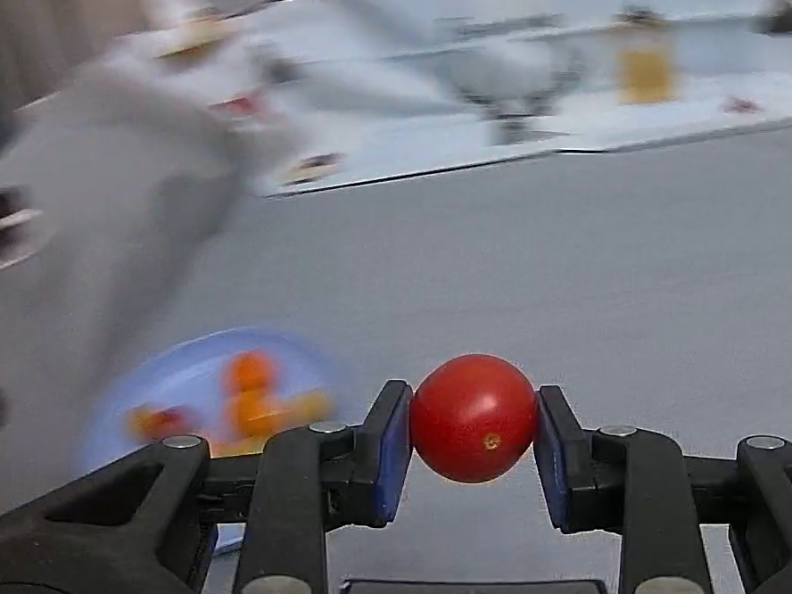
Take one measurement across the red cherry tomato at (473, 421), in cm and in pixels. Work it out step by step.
True size ≈ 2.6 cm
Opposite edges: (473, 354), (473, 482)
Apparent size = 482 - 354 = 128 px
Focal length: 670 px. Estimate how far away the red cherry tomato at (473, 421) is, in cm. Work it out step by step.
Depth = focal length * true size / apparent size = 670 * 2.6 / 128 = 13.6 cm
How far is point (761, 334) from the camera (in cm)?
44.1
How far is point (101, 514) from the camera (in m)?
0.074
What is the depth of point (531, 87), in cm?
76.3
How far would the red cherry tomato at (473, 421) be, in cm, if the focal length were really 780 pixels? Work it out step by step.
Depth = focal length * true size / apparent size = 780 * 2.6 / 128 = 15.8 cm
